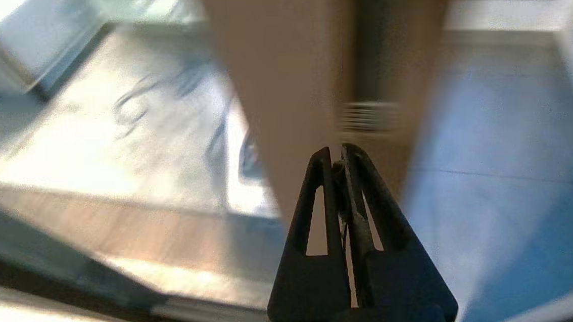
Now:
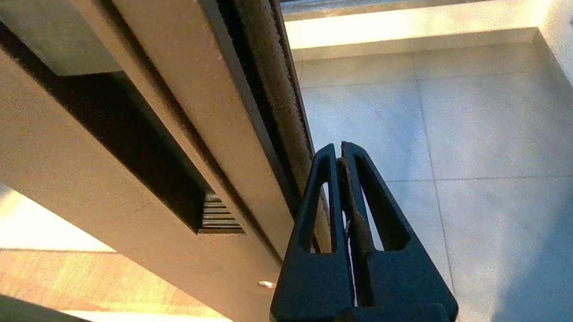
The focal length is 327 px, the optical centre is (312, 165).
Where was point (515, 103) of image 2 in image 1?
[522, 106]
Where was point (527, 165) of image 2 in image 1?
[524, 167]
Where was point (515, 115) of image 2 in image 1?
[520, 117]
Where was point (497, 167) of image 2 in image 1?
[495, 165]
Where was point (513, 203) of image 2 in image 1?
[504, 201]
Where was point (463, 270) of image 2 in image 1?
[447, 257]
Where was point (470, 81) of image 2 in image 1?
[482, 79]
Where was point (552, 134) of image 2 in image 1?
[553, 140]
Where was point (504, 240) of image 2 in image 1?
[490, 234]
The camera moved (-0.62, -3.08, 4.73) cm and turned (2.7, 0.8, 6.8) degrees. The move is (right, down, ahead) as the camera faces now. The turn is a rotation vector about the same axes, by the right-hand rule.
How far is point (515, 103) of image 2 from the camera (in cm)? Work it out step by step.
In image 1: (522, 106)
Lens distortion: small
Corrected for the turn = (522, 106) rotated by (-2.7, -0.8, -6.8) degrees = (506, 99)
Shift in x = 506 - 515 = -9 px, too small to triangulate
Estimated depth ≈ 133.9 cm
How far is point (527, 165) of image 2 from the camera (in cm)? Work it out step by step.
In image 1: (524, 167)
Lens distortion: small
Corrected for the turn = (524, 167) rotated by (-2.7, -0.8, -6.8) degrees = (517, 158)
Shift in x = 517 - 527 = -10 px
Pixels from centre = 517 - 312 = 205 px
Depth = (focal length * move right - pixels from centre * move ahead) / shift = (327 * (-0.62) - 205 * 4.73) / (-10) = (-202.74 - 969.65) / (-10) = -1172.39 / (-10) = 117.2 cm
